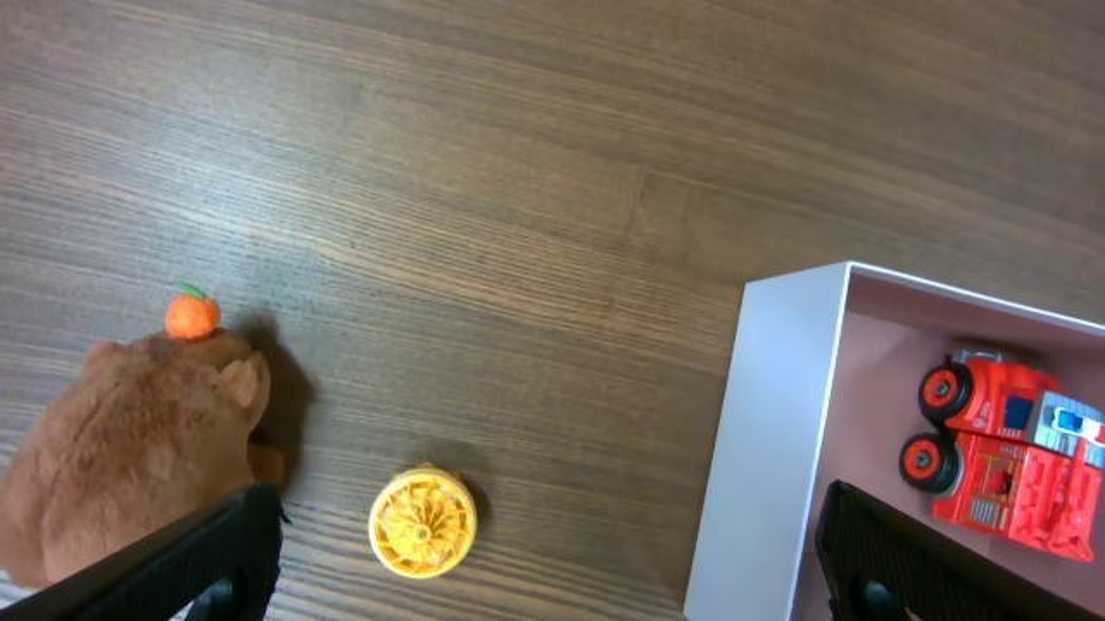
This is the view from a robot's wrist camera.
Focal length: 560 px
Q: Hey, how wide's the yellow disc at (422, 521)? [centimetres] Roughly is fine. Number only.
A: 5
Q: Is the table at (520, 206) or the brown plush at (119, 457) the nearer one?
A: brown plush
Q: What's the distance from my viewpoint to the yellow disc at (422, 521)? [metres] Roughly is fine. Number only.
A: 0.27
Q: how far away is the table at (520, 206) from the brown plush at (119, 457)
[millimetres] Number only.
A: 210
